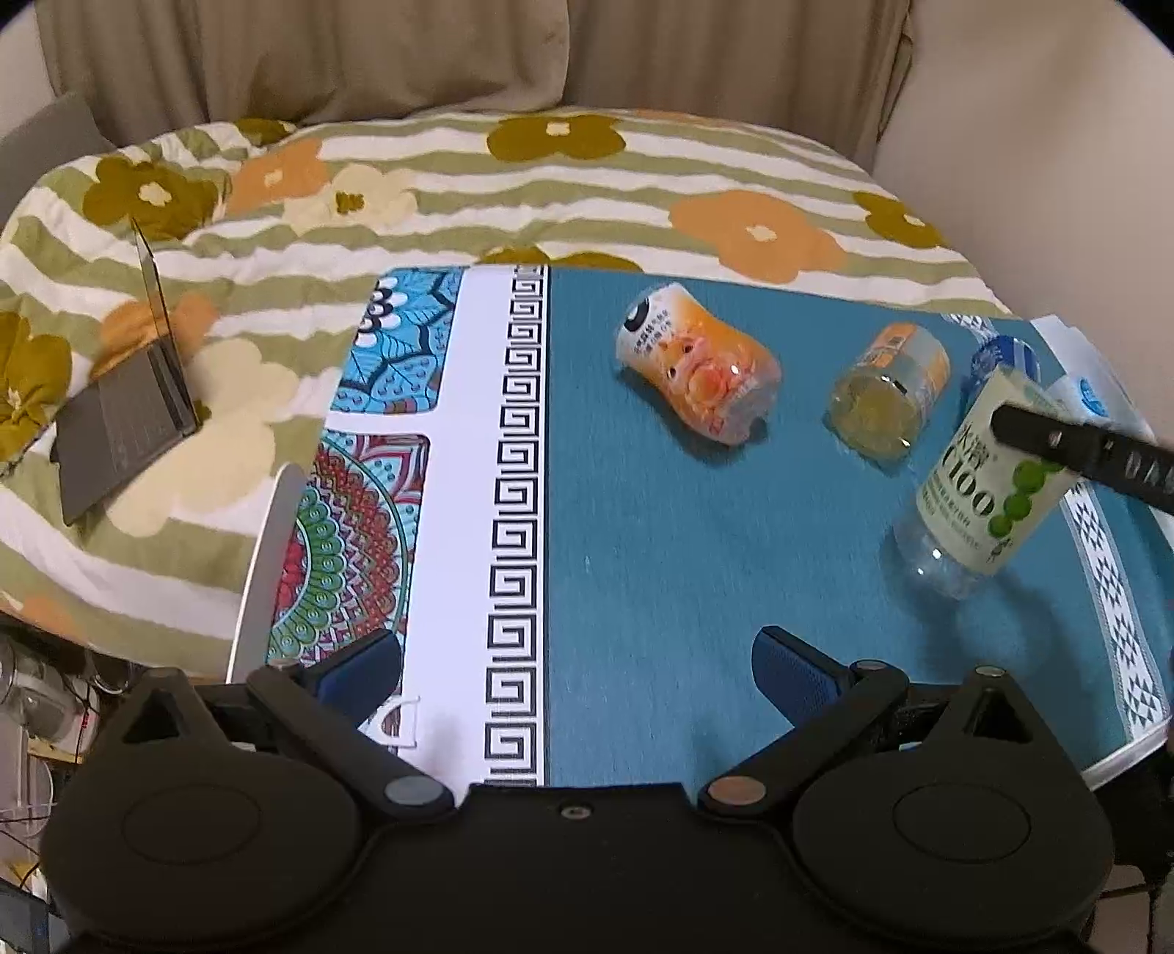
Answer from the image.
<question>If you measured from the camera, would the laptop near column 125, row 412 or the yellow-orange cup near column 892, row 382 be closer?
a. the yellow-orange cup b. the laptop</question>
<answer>a</answer>
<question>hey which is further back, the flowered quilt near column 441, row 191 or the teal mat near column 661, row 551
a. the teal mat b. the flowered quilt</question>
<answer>b</answer>
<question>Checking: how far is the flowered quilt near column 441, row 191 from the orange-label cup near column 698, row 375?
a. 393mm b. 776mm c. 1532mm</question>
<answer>b</answer>
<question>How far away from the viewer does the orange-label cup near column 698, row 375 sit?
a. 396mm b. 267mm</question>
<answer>b</answer>
